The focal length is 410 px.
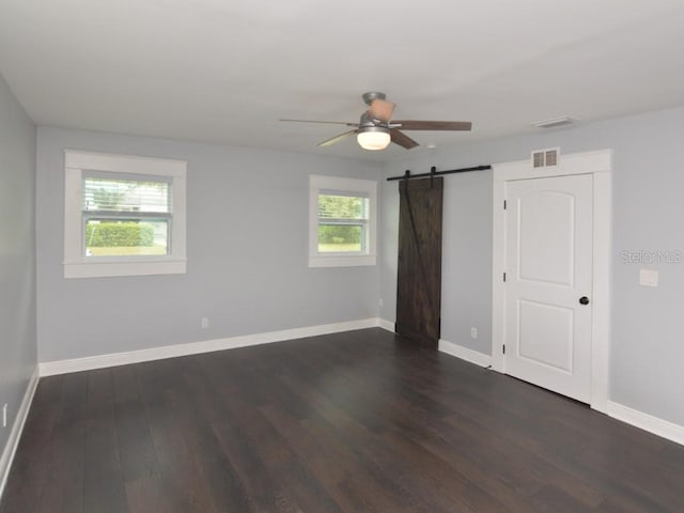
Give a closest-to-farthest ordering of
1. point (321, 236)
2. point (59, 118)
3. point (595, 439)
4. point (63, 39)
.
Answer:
point (63, 39)
point (595, 439)
point (59, 118)
point (321, 236)

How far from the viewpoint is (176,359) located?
4.62 metres

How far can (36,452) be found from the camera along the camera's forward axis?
8.98ft

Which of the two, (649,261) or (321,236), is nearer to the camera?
(649,261)

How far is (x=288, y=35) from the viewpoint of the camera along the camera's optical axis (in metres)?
2.06

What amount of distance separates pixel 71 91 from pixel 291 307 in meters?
3.39

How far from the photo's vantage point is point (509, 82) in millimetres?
2666

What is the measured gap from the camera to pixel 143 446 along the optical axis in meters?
2.84

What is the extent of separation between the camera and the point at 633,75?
8.16 feet

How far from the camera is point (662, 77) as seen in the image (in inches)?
98.9

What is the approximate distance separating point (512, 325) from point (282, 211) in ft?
10.1

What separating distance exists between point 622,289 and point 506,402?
4.50 feet

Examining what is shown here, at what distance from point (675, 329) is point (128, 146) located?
5.29 meters

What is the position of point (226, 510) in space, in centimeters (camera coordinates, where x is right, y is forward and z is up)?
(-63, 220, -138)

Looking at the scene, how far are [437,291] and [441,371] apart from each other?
3.66ft

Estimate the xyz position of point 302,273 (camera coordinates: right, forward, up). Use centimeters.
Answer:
(-53, 552, -22)

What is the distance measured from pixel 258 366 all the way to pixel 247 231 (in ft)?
5.48

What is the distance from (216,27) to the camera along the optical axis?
78.2 inches

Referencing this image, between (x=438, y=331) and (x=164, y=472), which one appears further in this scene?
(x=438, y=331)

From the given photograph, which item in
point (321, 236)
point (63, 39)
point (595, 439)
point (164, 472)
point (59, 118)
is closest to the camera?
point (63, 39)

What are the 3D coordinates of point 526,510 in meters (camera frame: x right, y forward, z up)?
(1.01, 2.22, -1.39)

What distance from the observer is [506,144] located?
4.27m

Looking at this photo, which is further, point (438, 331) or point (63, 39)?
point (438, 331)
